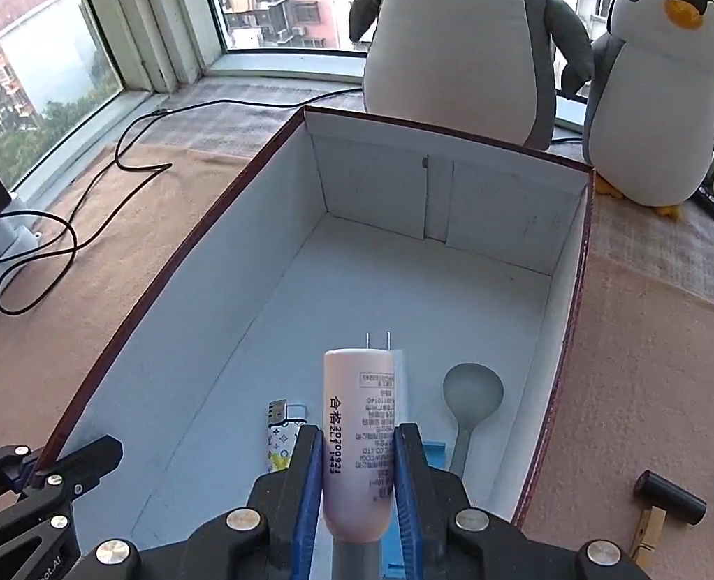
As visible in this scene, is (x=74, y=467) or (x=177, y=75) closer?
(x=74, y=467)

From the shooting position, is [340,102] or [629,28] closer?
[629,28]

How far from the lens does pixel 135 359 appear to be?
0.622 ft

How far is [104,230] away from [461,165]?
342 millimetres

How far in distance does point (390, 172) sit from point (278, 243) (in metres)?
0.091

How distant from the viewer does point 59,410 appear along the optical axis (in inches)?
10.46

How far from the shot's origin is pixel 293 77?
51.2 cm

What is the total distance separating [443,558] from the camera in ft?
0.217

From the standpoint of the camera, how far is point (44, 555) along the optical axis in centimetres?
9.8

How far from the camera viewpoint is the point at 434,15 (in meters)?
0.283

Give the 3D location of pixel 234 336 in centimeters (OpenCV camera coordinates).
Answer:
(-8.1, 3.0, 27.5)

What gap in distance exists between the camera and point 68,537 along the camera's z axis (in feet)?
0.375

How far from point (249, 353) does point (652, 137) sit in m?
0.356

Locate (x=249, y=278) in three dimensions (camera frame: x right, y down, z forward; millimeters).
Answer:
(-69, -8, 273)

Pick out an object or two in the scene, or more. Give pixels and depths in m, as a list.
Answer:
- grey spoon [471,400]: 0.245 m
- white-lined cardboard box [230,331]: 0.268 m
- small black mallet [666,505]: 0.181 m
- grey cap [358,569]: 0.098 m

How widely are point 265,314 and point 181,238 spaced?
126 mm

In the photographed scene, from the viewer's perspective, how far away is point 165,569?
0.201ft

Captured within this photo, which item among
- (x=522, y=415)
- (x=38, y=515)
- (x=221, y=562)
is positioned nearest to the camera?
(x=221, y=562)
